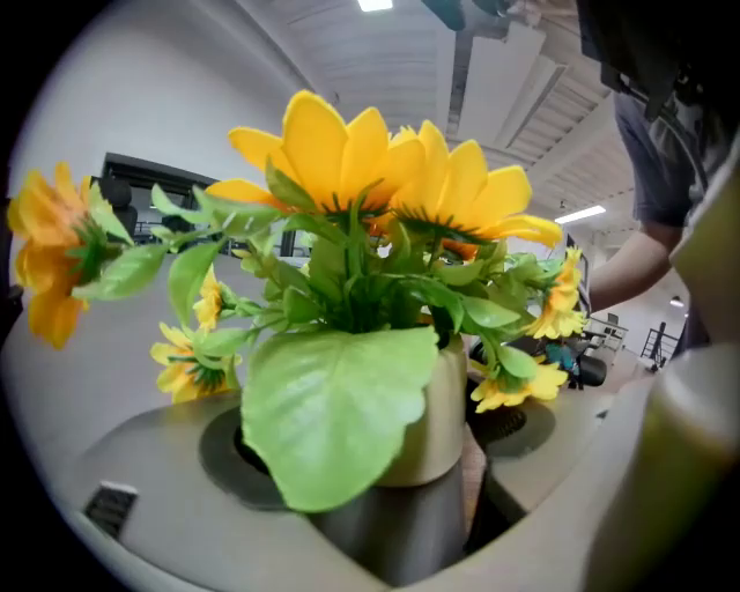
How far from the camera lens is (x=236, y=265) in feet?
1.81

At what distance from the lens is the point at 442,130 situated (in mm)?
1715

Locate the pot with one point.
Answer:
(438,405)

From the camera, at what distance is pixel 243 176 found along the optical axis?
1.34 m
